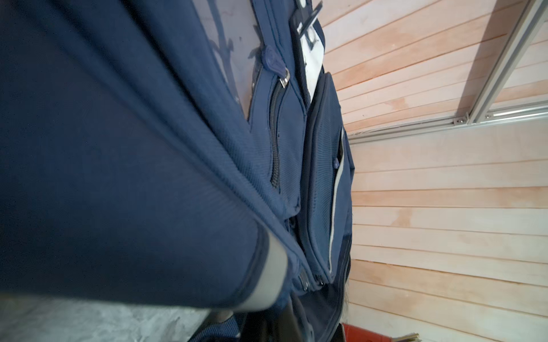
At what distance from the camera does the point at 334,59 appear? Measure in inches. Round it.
20in
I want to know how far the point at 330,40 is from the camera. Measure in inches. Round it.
18in
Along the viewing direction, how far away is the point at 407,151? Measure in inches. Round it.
28in
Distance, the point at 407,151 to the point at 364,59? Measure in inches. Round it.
16in
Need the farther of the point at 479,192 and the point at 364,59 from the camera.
the point at 479,192
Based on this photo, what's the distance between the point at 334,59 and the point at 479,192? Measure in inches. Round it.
23in
